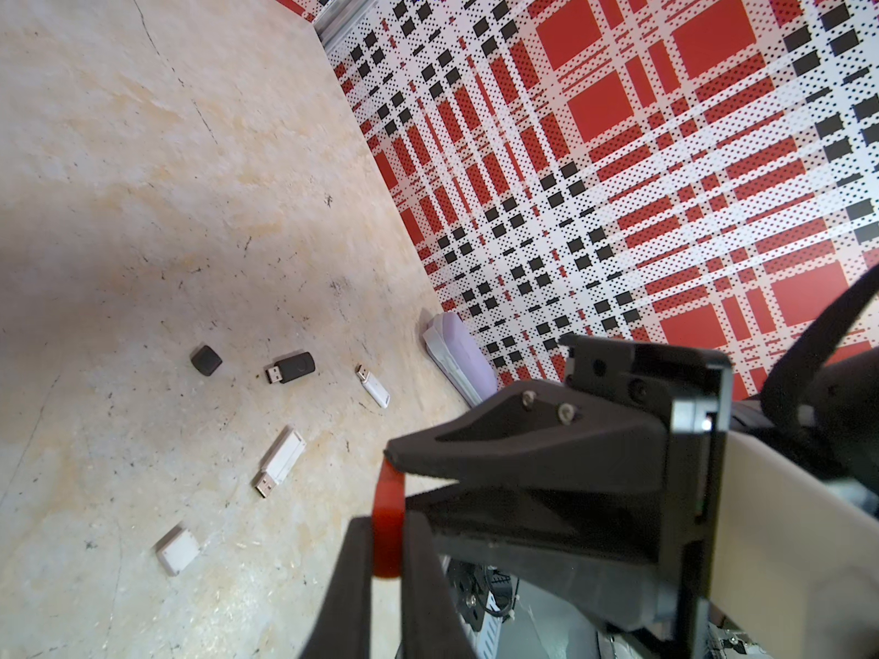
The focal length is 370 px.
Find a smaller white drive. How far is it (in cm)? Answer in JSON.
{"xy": [373, 385], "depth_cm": 41.7}
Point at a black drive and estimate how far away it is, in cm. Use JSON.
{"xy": [292, 368], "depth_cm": 32.9}
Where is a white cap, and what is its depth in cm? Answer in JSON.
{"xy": [176, 550], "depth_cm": 21.5}
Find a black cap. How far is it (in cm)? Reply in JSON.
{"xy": [205, 359], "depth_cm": 26.8}
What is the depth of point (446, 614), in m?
0.063
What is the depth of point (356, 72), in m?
0.704
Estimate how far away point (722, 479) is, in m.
0.116
